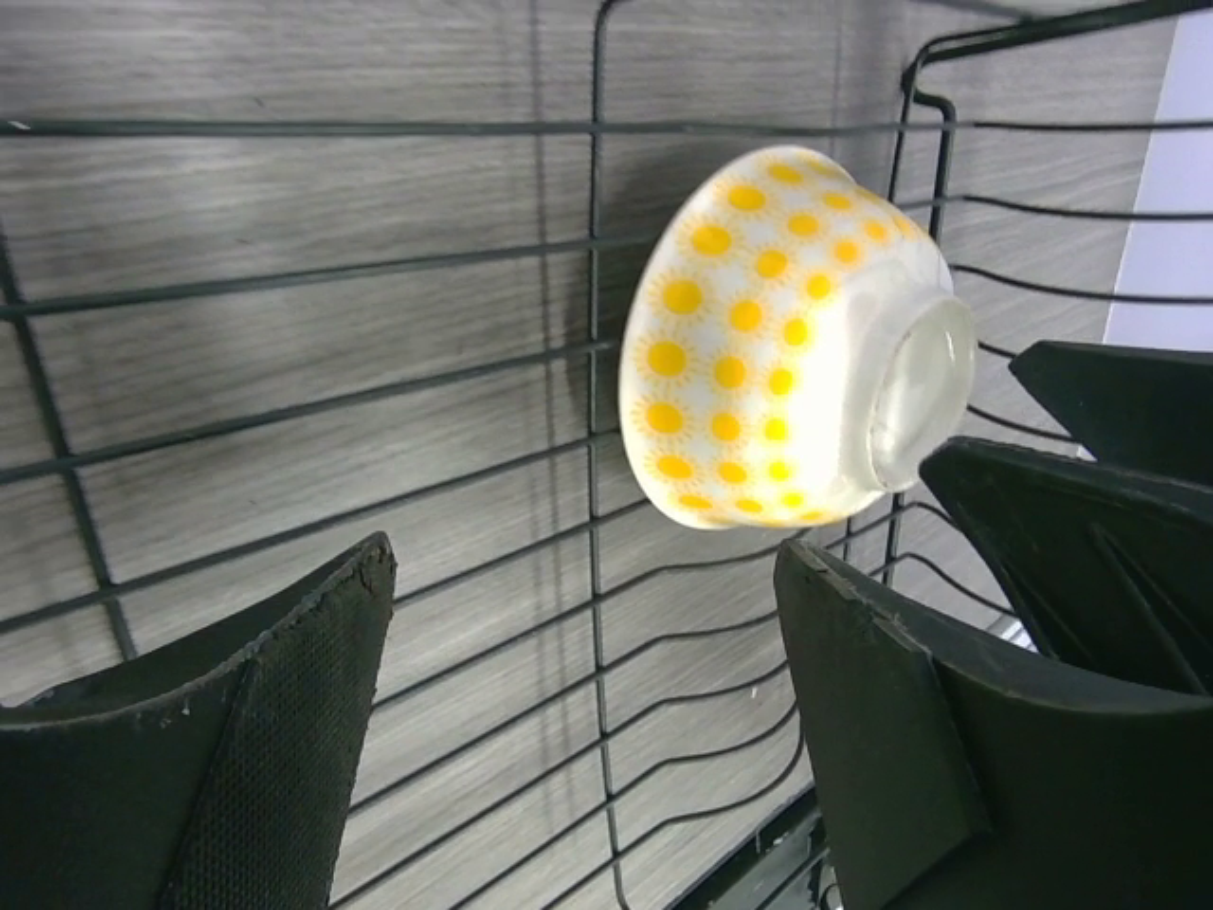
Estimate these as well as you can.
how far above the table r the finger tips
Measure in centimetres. The drop is 7 cm.
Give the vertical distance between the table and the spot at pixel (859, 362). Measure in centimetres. It's 7 cm up.
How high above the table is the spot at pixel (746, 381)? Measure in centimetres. It's 5 cm up.
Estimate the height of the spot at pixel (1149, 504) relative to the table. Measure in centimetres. Its height is 14 cm.
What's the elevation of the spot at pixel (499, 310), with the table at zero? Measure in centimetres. Its height is 0 cm.
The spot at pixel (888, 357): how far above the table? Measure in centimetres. Its height is 8 cm.
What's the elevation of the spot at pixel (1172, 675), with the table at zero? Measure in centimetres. It's 15 cm up.
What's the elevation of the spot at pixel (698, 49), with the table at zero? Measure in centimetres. Its height is 0 cm.
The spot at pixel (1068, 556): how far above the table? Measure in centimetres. It's 13 cm up.
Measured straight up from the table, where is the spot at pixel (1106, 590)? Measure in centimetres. It's 13 cm up.
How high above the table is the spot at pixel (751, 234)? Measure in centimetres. Its height is 4 cm.
